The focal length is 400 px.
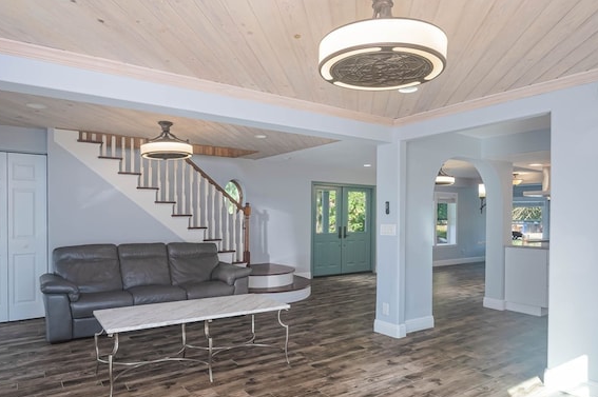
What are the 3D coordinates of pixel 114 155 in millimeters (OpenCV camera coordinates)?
(-2624, -612, 5590)

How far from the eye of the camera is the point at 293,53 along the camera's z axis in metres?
2.60

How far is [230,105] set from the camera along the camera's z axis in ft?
10.8

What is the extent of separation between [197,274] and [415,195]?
10.4 ft

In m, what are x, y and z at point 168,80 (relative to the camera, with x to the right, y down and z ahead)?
(-0.98, -0.88, 2.96)

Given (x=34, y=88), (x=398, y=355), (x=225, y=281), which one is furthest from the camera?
(x=225, y=281)

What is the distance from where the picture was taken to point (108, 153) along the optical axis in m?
5.68

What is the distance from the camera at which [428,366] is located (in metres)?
3.73

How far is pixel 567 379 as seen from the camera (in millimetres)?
3199

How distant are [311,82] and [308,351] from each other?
267 cm

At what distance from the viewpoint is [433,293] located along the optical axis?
23.9ft

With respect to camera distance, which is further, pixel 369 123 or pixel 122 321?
pixel 369 123

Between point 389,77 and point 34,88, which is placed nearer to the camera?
point 389,77

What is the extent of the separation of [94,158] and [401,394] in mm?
4794

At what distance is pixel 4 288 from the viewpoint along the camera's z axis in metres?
5.07

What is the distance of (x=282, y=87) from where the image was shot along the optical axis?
3314mm

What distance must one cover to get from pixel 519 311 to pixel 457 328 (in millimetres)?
1525

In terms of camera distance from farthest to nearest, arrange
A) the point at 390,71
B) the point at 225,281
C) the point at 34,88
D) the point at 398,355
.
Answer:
the point at 225,281 > the point at 398,355 > the point at 34,88 > the point at 390,71

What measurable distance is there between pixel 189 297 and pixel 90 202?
1976 millimetres

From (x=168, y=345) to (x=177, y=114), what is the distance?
254 cm

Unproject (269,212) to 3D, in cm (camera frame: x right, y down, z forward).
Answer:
(-61, 28, 811)

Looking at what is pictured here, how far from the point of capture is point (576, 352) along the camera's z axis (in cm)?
316

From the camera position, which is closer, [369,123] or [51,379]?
[51,379]
